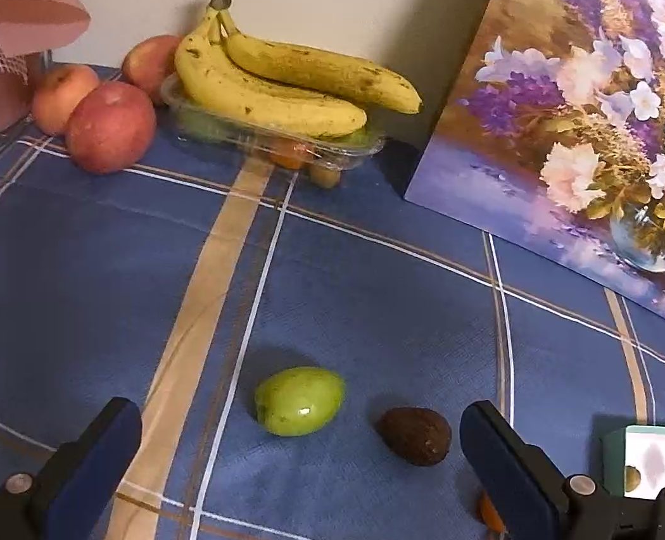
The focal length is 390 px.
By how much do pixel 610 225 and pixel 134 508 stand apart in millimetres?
486

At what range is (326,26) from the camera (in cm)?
31.5

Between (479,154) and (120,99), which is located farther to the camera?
(479,154)

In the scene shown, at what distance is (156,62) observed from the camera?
283mm

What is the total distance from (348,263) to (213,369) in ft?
0.420

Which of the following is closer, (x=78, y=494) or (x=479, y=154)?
(x=78, y=494)

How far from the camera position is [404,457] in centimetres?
20.9

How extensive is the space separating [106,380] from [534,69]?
0.388 m

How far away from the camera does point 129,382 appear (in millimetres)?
192

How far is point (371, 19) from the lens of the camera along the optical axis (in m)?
0.310

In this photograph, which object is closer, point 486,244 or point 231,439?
point 231,439

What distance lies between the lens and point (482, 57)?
267mm

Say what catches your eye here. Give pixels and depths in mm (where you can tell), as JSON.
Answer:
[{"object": "flower painting", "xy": [609, 95]}, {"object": "green fruit", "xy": [300, 402], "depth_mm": 190}, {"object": "dark brown fruit", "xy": [416, 435], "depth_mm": 206}]

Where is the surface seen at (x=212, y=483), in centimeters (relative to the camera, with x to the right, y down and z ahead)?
(-6.2, 11.3, 17.6)

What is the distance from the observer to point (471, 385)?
0.261m

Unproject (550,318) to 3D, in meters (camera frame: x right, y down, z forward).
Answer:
(0.209, 0.044, 0.329)

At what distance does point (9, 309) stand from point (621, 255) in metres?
0.585

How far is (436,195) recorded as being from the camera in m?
0.352
